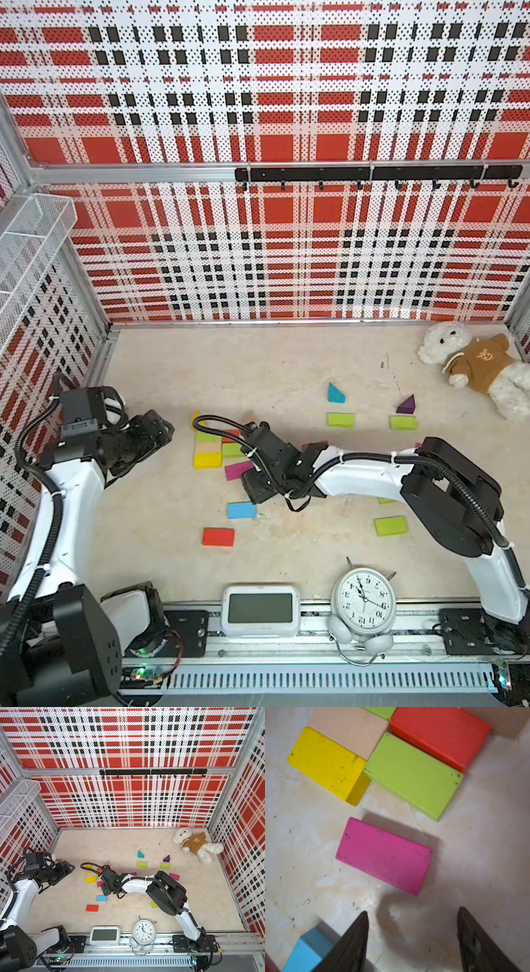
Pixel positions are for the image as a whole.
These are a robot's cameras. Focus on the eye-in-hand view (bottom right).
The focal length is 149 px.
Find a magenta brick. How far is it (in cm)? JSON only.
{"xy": [383, 856], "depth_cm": 9.4}
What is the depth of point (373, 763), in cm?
10.1
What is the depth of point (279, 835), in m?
0.127
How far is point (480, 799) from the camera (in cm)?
10.1
